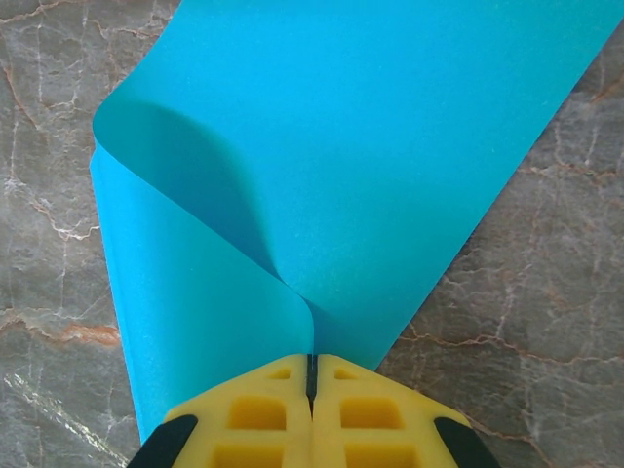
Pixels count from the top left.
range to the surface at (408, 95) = 9 cm
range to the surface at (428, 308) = 9 cm
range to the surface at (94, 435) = 11 cm
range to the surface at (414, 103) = 9 cm
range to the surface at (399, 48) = 9 cm
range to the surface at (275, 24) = 9 cm
